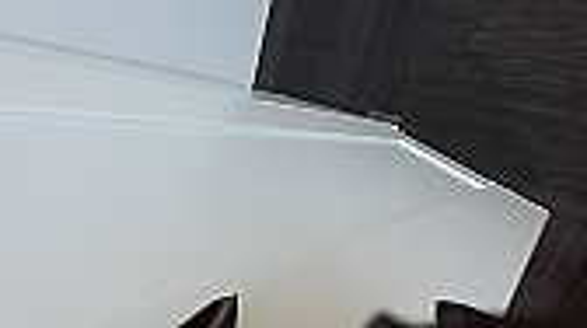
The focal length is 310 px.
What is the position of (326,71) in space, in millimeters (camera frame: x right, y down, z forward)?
(141, -324, 1035)

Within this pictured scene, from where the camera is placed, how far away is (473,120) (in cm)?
73.9

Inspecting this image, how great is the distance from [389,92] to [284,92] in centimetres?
42.7

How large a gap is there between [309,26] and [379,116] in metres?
0.432

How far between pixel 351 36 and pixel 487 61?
40.1 cm

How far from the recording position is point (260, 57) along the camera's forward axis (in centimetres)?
125.3

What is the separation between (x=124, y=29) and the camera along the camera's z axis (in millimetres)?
841

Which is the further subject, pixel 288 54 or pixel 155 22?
pixel 288 54

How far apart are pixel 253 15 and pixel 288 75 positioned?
23.9 cm

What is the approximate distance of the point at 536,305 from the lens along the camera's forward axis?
665 mm

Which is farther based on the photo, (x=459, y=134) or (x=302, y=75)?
(x=302, y=75)

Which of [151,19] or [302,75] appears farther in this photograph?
[302,75]

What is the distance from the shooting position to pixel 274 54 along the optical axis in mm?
1205

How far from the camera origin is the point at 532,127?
662 millimetres

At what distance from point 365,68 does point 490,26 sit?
0.328 m

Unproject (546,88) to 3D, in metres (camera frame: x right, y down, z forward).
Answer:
(0.557, -0.166, 0.644)

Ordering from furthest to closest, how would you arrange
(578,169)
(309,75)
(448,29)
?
(309,75) > (448,29) > (578,169)

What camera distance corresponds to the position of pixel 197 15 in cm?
95.7

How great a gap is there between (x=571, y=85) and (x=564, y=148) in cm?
12.9

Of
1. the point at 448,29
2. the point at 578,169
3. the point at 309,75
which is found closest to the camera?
the point at 578,169

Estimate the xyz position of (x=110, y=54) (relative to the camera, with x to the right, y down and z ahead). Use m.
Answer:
(-0.483, -0.311, 0.837)

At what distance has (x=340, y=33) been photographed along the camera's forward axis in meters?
0.992

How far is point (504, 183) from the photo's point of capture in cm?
69.8
